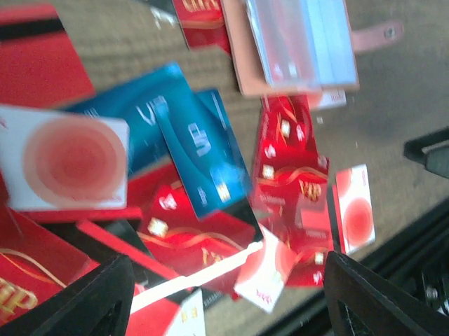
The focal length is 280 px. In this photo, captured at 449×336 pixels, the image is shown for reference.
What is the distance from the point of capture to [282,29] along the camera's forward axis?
227 mm

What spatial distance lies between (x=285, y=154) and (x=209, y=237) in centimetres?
10.0

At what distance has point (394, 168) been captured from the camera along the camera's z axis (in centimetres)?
33.7

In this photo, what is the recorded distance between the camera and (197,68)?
202 millimetres

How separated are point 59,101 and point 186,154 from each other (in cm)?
8.2

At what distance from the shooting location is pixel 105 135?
167mm

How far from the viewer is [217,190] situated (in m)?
0.205

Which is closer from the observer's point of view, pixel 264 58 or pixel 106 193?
pixel 106 193

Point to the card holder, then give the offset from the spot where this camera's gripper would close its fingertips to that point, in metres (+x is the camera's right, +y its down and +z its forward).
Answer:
[298,44], offset (0.061, -0.144, 0.143)

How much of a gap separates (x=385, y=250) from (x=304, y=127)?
191mm

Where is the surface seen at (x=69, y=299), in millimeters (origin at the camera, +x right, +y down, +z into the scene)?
(-36, 29, 62)

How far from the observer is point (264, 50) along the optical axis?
0.215 m

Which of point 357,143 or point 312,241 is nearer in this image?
point 312,241

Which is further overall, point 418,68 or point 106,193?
point 418,68

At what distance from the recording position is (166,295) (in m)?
0.182

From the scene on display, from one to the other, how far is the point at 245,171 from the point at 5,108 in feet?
0.511

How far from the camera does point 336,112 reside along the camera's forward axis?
28.2 cm

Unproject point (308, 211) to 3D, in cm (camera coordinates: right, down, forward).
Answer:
(7.6, 3.9, 25.6)
